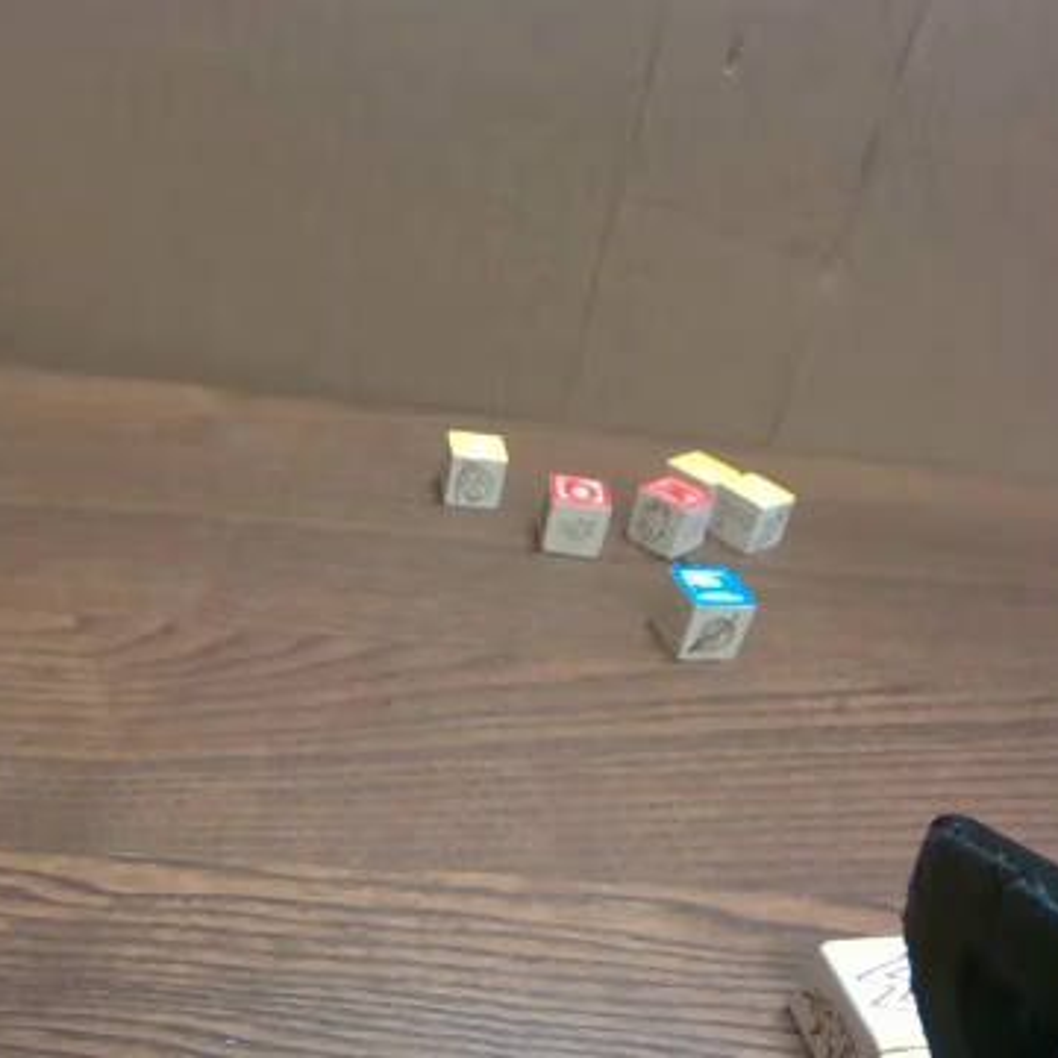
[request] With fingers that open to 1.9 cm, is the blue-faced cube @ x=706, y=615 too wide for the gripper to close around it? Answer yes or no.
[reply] Yes
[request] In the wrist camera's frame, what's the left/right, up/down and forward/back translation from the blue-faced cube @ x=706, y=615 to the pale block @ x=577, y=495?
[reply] 4.2 cm left, then 5.4 cm up, then 6.9 cm forward
